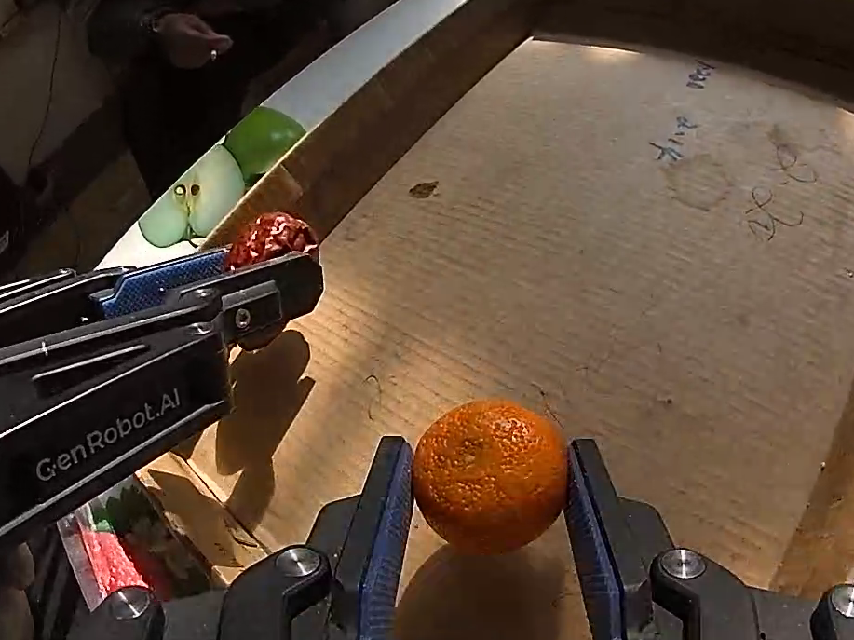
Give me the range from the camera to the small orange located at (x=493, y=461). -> 10.5 centimeters.
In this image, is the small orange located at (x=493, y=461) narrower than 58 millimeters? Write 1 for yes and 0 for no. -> 1
